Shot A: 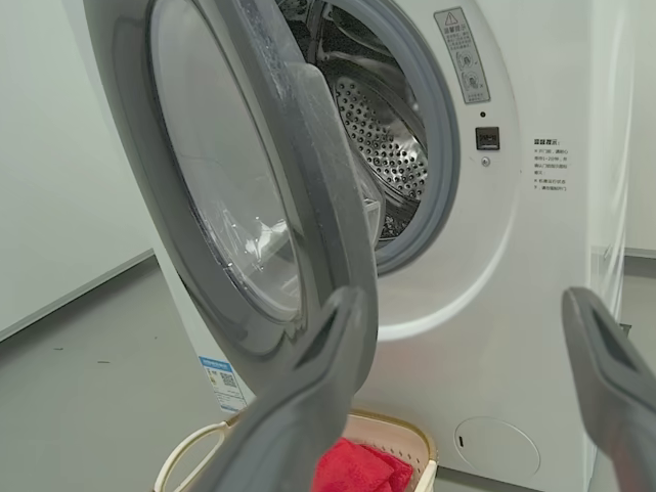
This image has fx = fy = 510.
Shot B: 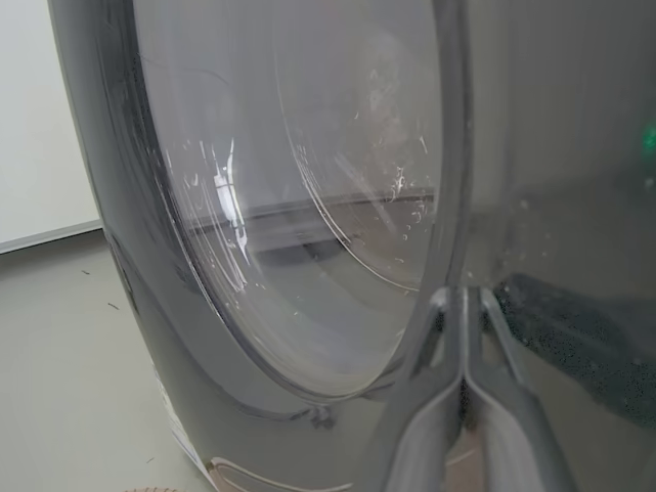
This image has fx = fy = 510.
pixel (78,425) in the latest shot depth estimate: 0.75 m.
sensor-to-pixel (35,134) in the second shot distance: 1.01 m.
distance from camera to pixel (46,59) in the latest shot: 1.00 m.
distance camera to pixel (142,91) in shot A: 0.62 m.
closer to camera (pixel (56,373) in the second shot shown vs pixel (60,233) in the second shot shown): Pixel (56,373) in the second shot shown.
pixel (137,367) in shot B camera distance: 0.89 m.
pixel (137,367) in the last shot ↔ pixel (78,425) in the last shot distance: 0.15 m.
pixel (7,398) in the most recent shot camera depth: 0.82 m.
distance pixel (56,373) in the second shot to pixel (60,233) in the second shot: 0.29 m.
